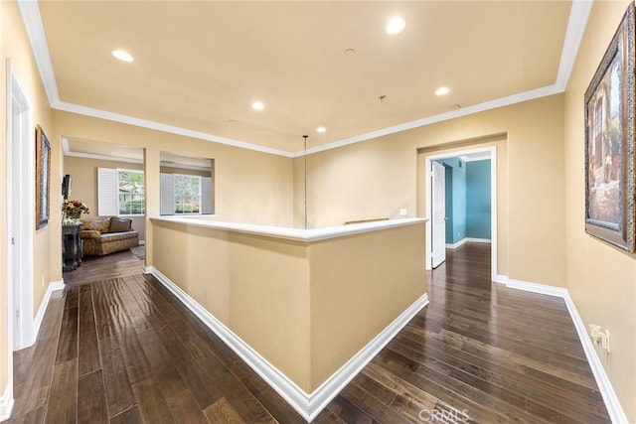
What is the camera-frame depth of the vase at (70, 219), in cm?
488.7
